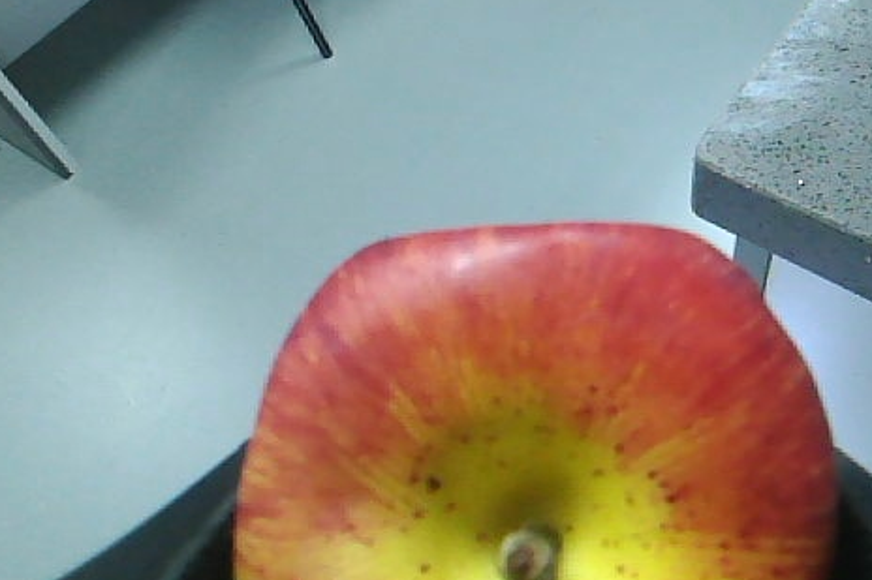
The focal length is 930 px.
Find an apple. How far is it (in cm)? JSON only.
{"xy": [532, 479], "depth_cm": 9.5}
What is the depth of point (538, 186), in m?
1.447
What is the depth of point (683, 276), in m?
0.098
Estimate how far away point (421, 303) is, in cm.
9.6
